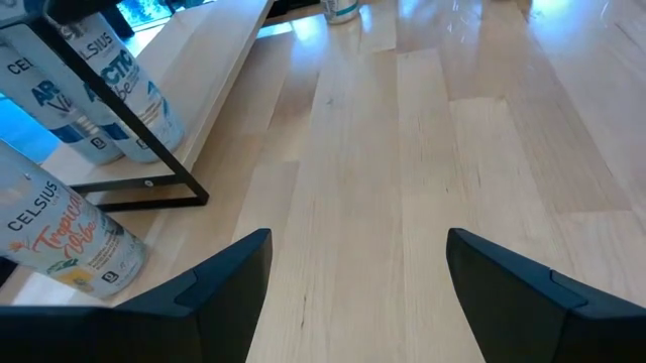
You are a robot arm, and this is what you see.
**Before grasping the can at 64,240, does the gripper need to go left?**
Yes

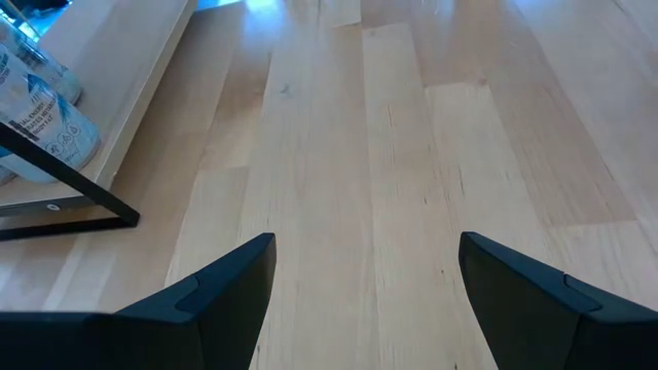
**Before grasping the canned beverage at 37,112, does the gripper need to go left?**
Yes

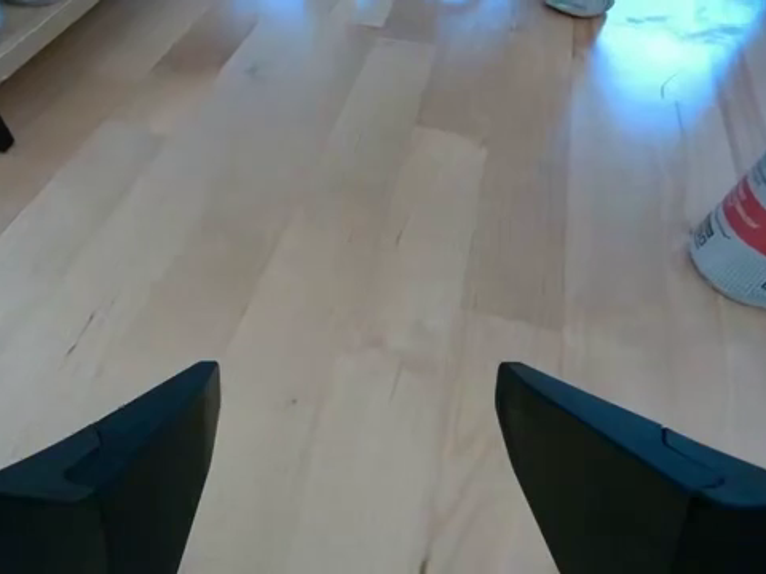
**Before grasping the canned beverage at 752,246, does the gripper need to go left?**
No

